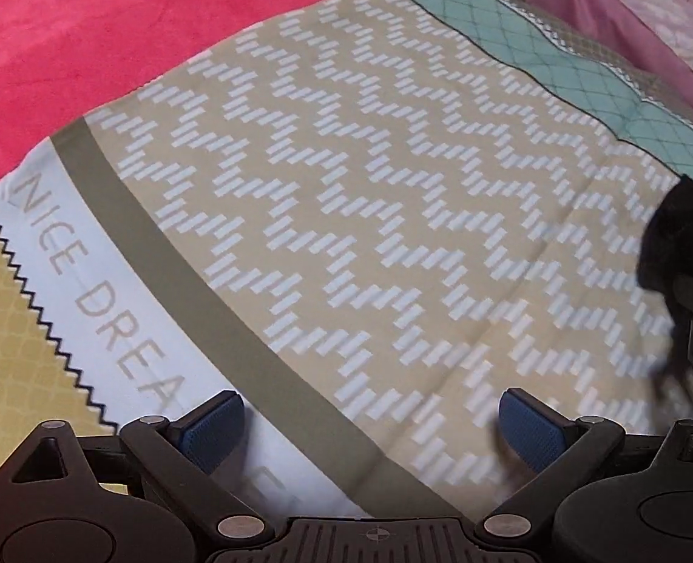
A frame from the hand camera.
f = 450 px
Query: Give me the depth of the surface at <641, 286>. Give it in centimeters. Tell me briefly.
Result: Approximately 22.4 cm.
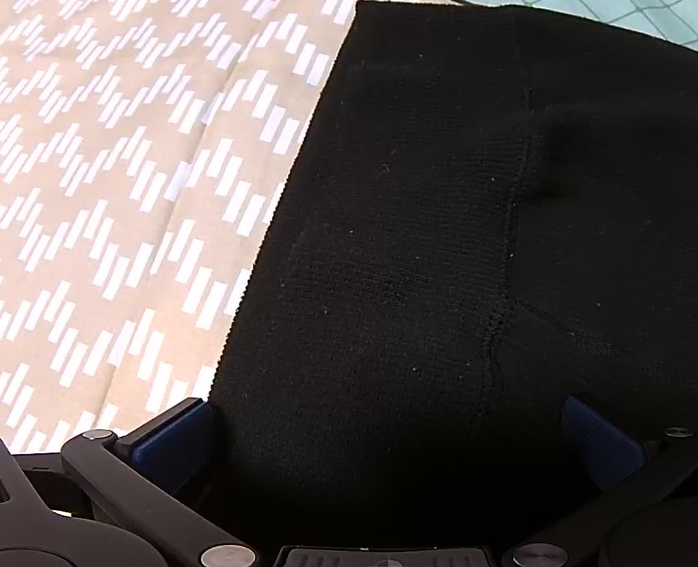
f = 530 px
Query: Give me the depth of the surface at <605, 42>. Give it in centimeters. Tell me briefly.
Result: Approximately 18.6 cm.
